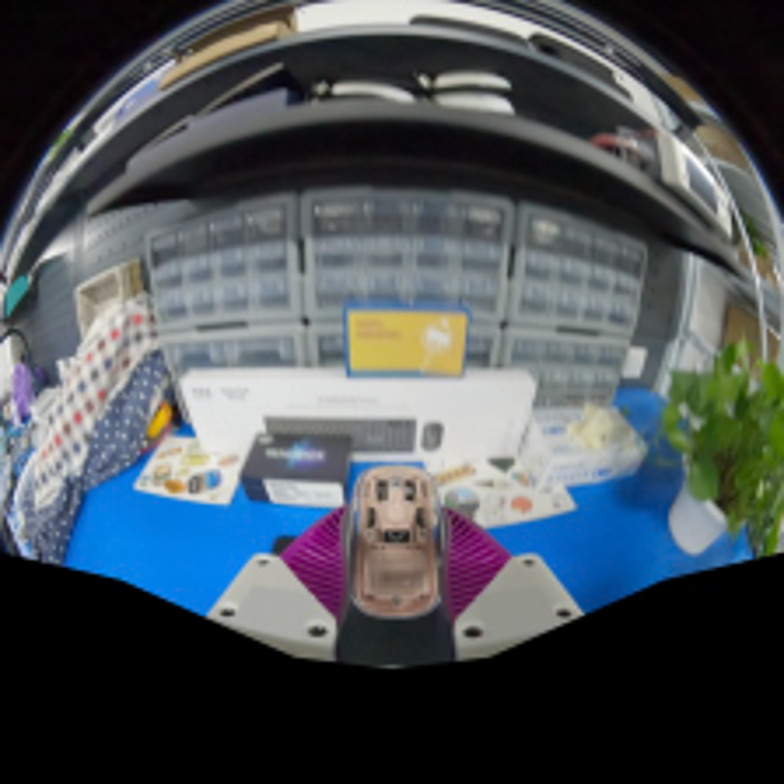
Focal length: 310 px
**Question:** Is a gripper opening of 19 cm too small to fit around the yellow box at 407,341? True or false?
**Answer:** False

**Question:** From the yellow box at 407,341, in which camera directions and by how much does the white board at 351,414 lie? Left/right, up/down, forward/back please. Roughly is fine.
**Answer:** 8 cm to the left, 9 cm down and 5 cm forward

